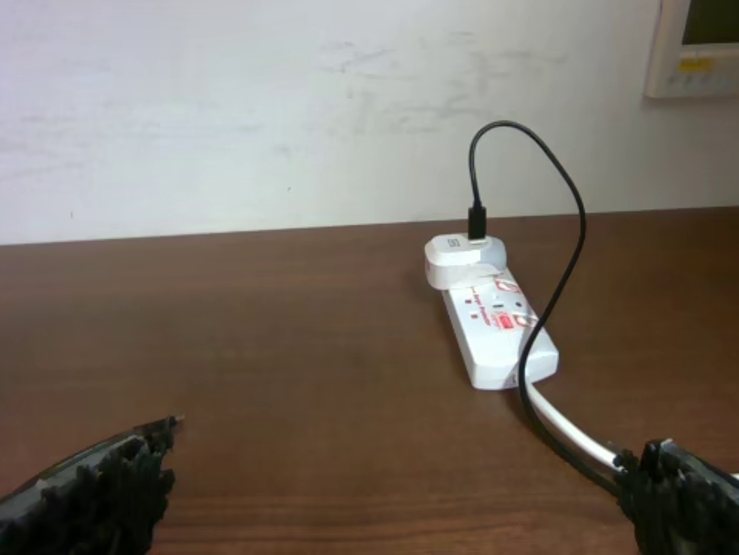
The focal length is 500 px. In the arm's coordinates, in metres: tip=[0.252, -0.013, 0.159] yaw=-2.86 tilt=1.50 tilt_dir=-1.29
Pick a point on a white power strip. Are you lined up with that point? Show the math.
White power strip: at (491, 333)
Where the gripper would land if lowered vertically: below the picture
Error right in the picture: about 0.060 m
Error up in the picture: about 0.243 m
Picture right, in the arm's axes = (cos(yaw), sin(yaw)) = (cos(-2.86), sin(-2.86)) = (-0.961, -0.278)
Picture up, in the arm's axes = (-sin(yaw), cos(yaw)) = (0.278, -0.961)
Move = error right * picture right + error up * picture up = 0.060 * (-0.961, -0.278) + 0.243 * (0.278, -0.961) = (0.010, -0.250) m
New position = tip + move = (0.252, -0.013) + (0.010, -0.250) = (0.262, -0.263) m
Distance to move = sqrt(0.010^2 + (-0.250)^2) = 0.250 m
Lined up (within 0.02 m)? 0.250 >= 0.02, so no
